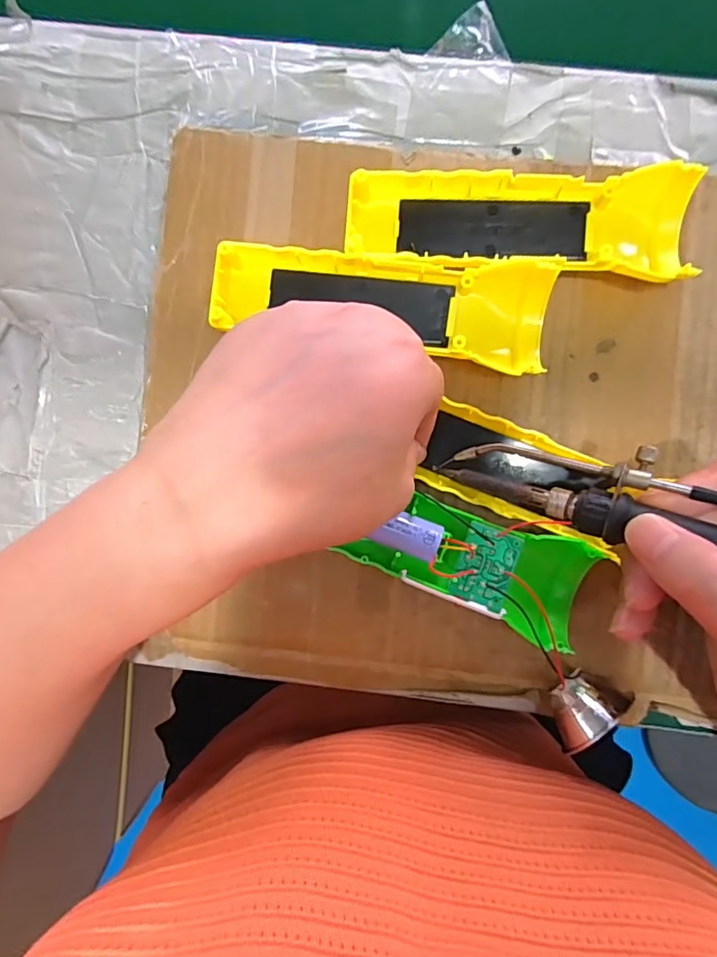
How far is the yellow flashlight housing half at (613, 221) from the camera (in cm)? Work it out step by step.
Edges: (345, 221), (682, 221)
Physical size ≈ 16.6 cm
Apparent size = 682 − 345 = 337 px
Focal length ≈ 500 px
Distance = focal length × physical size / apparent size = 500 × 16.6 / 337 = 24.6 cm
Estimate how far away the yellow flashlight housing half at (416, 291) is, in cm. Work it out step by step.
Edges: (214, 270), (544, 321)
Physical size ≈ 16.5 cm
Apparent size = √((544 − 214)² + (321 − 270)²) = 334 px
Distance = focal length × physical size / apparent size = 500 × 16.5 / 334 = 24.7 cm
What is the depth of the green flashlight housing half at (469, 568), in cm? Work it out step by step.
Edges: (335, 549), (568, 632)
Physical size ≈ 11.9 cm
Apparent size = √((568 − 335)² + (632 − 549)²) = 247 px
Distance = focal length × physical size / apparent size = 500 × 11.9 / 247 = 24.1 cm
